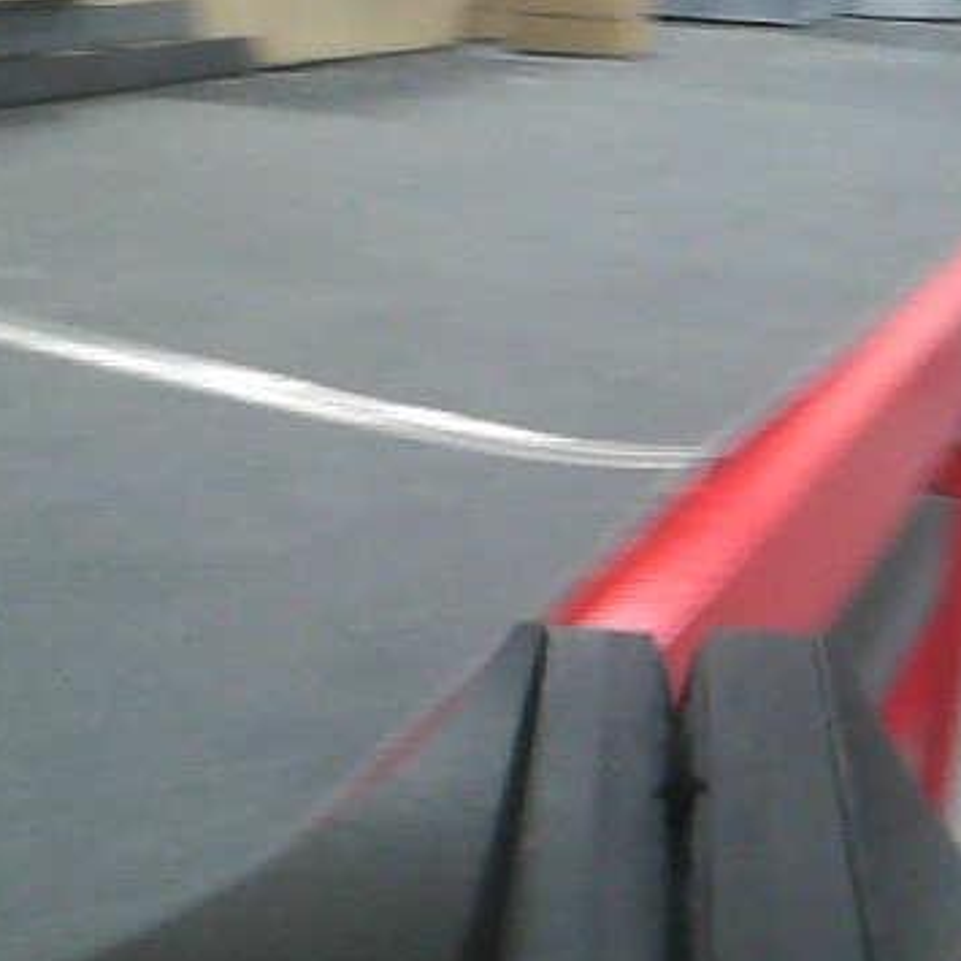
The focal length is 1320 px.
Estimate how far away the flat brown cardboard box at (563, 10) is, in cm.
180.9
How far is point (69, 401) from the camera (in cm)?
53.9
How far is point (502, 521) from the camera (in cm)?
45.4
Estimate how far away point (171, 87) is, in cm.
128.6
